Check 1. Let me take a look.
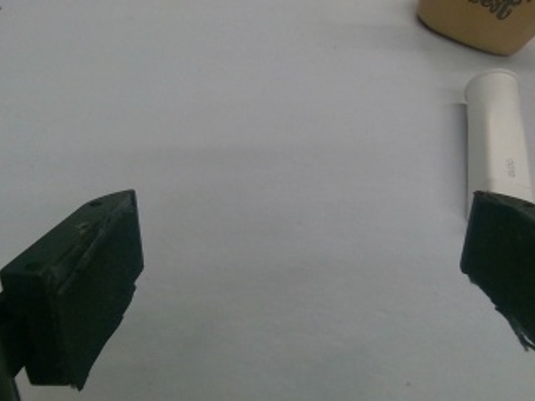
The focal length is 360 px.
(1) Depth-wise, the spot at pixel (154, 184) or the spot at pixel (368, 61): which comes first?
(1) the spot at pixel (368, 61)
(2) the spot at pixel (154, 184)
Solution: 2
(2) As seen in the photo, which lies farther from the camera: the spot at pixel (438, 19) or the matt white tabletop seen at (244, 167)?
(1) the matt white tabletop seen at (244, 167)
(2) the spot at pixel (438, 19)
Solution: 2
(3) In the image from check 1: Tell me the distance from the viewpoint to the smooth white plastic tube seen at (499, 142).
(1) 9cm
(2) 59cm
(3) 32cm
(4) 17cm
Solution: 4
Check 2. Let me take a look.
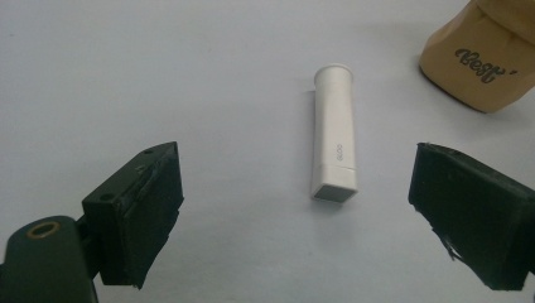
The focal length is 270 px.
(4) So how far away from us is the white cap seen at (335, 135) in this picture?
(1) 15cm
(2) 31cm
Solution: 1
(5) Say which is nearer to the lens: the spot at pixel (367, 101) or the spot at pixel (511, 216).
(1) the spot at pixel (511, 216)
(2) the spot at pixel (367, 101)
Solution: 1
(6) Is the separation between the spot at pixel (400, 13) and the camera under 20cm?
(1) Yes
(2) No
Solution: 2
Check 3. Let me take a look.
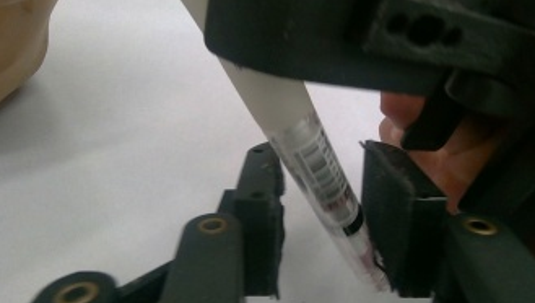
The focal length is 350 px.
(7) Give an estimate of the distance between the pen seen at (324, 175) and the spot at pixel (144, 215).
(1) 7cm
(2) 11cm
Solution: 2
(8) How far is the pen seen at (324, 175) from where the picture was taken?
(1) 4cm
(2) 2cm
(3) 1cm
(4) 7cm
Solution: 4
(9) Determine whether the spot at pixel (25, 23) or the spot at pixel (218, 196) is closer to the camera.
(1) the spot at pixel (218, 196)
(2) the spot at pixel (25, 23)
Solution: 2
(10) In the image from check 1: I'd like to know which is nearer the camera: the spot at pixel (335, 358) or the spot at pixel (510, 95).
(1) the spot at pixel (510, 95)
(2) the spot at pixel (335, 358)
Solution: 2
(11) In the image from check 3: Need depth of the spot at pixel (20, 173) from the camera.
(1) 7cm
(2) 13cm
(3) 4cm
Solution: 2
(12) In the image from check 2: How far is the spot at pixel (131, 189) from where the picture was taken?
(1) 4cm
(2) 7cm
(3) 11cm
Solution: 2
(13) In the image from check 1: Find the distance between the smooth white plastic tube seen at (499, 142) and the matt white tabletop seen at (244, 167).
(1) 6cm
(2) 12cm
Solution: 2
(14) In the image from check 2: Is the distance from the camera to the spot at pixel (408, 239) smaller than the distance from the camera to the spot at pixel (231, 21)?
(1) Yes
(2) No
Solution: 1
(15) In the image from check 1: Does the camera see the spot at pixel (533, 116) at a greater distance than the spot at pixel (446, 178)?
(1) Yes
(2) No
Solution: 1
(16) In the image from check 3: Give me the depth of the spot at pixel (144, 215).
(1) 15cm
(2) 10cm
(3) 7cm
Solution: 1
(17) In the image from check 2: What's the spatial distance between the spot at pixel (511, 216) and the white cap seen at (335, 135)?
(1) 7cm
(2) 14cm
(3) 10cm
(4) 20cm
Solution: 3
